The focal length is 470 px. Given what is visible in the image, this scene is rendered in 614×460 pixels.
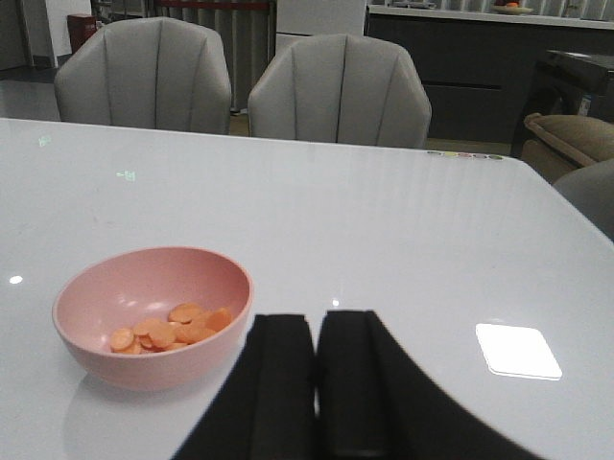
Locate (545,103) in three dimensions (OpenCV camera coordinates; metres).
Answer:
(0.971, -0.462, 1.922)

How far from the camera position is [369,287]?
46.4 cm

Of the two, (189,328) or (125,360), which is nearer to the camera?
(125,360)

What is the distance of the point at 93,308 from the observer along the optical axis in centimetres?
34.6

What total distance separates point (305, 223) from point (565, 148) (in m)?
1.137

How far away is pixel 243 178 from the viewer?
2.330 feet

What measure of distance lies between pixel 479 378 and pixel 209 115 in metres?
1.092

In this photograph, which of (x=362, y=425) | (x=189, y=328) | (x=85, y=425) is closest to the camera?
(x=362, y=425)

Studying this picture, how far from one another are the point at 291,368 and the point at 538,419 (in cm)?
30.6

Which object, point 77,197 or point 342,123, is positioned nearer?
point 77,197

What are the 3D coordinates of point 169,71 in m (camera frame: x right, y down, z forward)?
(-0.389, -0.423, 1.364)

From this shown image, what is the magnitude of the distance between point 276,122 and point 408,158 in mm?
526

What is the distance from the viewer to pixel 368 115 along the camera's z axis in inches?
51.08

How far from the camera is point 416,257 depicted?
1.723ft

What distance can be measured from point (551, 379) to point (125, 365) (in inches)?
12.16

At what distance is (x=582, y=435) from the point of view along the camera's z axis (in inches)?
12.55

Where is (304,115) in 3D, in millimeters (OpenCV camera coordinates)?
(0, -287, 1316)

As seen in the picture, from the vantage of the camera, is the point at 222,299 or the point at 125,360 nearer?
the point at 125,360

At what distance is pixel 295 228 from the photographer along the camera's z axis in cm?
57.1

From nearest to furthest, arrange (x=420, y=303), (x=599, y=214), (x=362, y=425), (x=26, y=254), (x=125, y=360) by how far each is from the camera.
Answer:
(x=362, y=425) < (x=125, y=360) < (x=420, y=303) < (x=26, y=254) < (x=599, y=214)

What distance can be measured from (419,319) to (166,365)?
9.08 inches

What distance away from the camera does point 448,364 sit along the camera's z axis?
0.374 meters

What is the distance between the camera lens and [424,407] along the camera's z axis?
0.078 metres
